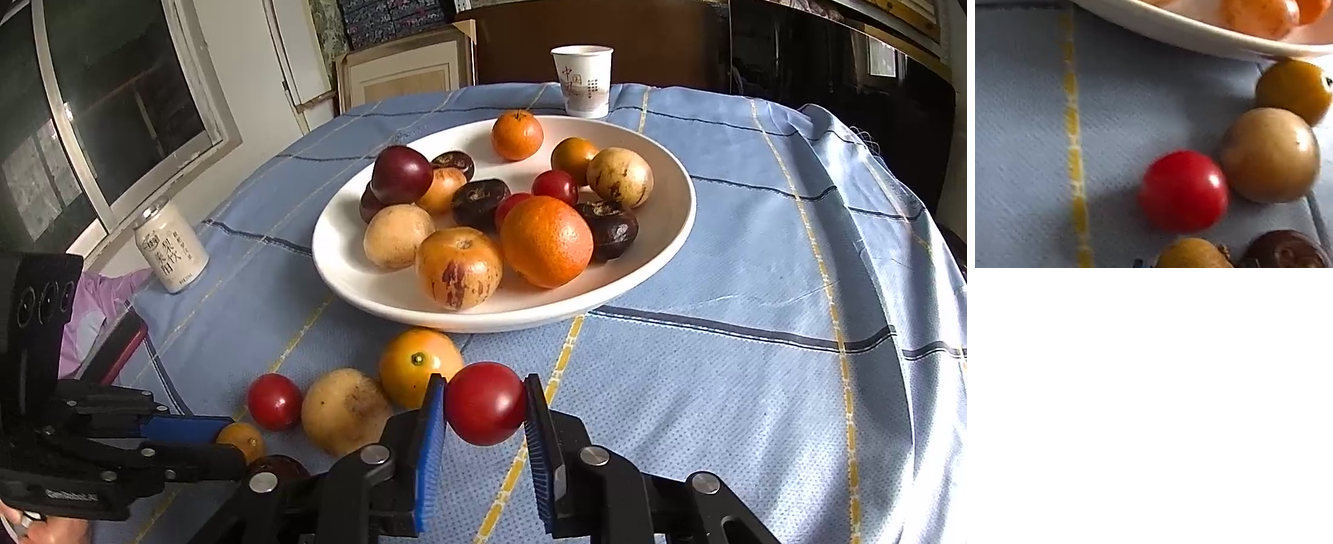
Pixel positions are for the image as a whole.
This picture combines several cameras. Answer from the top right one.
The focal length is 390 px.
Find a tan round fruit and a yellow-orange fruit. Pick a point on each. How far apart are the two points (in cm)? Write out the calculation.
Tan round fruit: pixel (1270, 156), depth: about 14.8 cm
Yellow-orange fruit: pixel (1293, 90), depth: about 17.2 cm
Gap in the image plane: about 3.6 cm
Depth gap = 17.2 - 14.8 = 2.4 cm
Straight-line distance = sqrt(gap in the image plane^2 + depth gap^2) = sqrt(3.6^2 + 2.4^2) = 4.3 cm
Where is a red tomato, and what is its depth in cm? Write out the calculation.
Location: (1183, 190)
Opposite edges: (1146, 217), (1220, 168)
Span in the image = sqrt((1220 - 1146)^2 + (217 - 168)^2) = 89 px
Physical span: about 3.1 cm
Depth = focal length * physical span / span in the image = 390 * 3.1 / 89 = 13.6 cm
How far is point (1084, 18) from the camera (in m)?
0.188
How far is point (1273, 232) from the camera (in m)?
0.144
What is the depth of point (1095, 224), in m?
0.136
